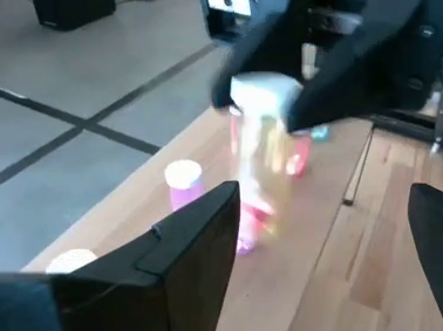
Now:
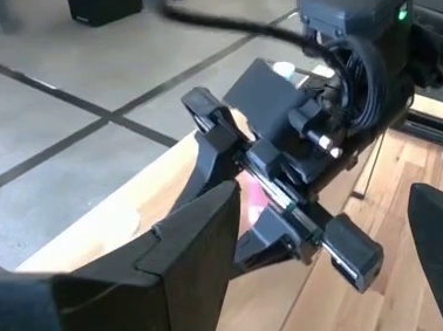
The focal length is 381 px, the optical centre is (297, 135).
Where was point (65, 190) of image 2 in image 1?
[39, 204]
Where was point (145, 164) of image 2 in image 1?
[128, 172]
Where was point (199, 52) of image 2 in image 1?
[177, 52]
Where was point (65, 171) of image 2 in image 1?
[38, 184]
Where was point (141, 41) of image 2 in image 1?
[114, 44]
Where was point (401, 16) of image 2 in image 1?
moved
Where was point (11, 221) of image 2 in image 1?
out of view
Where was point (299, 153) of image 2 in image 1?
moved
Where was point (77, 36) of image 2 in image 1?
[45, 42]
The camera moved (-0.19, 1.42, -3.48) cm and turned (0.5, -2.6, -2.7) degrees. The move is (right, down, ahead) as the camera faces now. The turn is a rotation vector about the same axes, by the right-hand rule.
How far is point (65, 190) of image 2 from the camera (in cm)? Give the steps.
In image 1: (39, 204)
Lens distortion: small
Corrected for the turn = (39, 204) rotated by (-0.5, 2.6, 2.7) degrees = (60, 194)
Disparity in x = 60 − 65 = -5 px, too small to triangulate
Depth ≈ 164.0 cm
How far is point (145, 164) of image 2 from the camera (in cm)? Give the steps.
In image 1: (128, 172)
Lens distortion: small
Corrected for the turn = (128, 172) rotated by (-0.5, 2.6, 2.7) degrees = (147, 167)
Disparity in y = 167 − 164 = 3 px, too small to triangulate
Depth ≈ 182.7 cm
